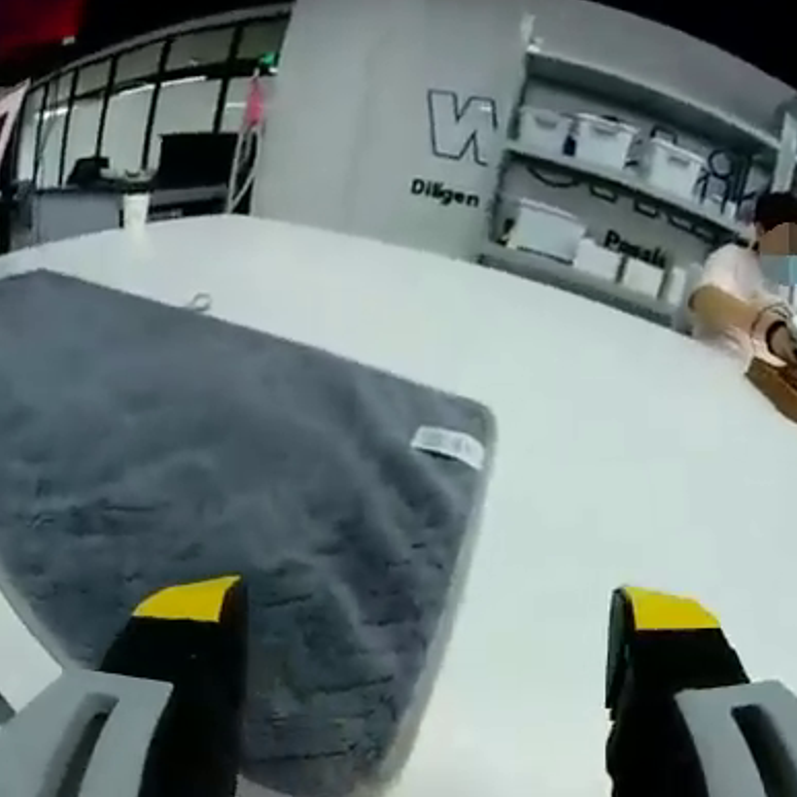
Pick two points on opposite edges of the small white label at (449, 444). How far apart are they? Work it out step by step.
Actual size ≈ 5.2 cm
Edge pixels: (415, 433), (484, 456)
Size in pixels = √((484 - 415)² + (456 - 433)²) = 73 px
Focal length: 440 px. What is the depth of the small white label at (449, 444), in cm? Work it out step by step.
Depth = focal length × actual size / size in pixels = 440 × 5.2 / 73 = 31.3 cm
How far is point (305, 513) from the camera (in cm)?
21.9
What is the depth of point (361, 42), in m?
2.179
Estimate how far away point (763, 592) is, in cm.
21.7
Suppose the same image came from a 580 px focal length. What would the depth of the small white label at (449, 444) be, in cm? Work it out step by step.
Depth = focal length × actual size / size in pixels = 580 × 5.2 / 73 = 41.3 cm
